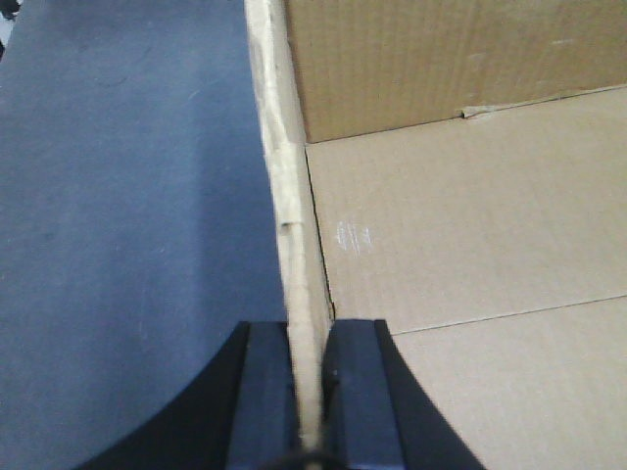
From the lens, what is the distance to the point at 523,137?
0.330 m

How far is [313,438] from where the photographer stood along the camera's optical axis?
0.277 feet

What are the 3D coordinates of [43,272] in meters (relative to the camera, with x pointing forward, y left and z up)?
(0.512, 0.270, -0.063)

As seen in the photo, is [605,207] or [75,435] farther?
[75,435]

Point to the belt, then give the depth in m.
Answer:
(127, 216), 0.535 m

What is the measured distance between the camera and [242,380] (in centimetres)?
8.4

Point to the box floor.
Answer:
(470, 224)

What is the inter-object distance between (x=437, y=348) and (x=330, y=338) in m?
0.196

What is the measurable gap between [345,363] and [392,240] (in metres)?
0.223

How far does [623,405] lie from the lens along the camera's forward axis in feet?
0.827

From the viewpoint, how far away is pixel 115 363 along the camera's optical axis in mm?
449

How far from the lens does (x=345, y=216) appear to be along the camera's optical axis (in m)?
0.316

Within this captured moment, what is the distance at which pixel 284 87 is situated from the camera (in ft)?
0.416

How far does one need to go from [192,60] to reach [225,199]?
250mm

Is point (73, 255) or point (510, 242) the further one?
point (73, 255)

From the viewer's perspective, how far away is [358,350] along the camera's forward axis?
92 millimetres

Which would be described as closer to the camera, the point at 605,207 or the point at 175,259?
the point at 605,207

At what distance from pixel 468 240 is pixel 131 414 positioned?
319mm

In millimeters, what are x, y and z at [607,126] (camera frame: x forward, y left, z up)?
(331, -208, 59)
